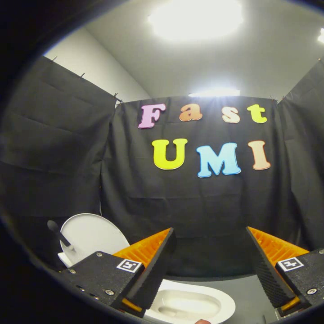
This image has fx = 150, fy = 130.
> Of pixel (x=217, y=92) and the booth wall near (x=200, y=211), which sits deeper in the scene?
pixel (x=217, y=92)
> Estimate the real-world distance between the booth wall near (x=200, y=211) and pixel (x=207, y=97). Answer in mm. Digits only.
1379
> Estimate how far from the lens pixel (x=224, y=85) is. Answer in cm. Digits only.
265.6
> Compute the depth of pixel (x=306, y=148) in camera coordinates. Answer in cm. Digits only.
67.1
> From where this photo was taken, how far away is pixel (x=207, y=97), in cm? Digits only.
147.8
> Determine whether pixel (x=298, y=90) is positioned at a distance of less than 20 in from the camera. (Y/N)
N
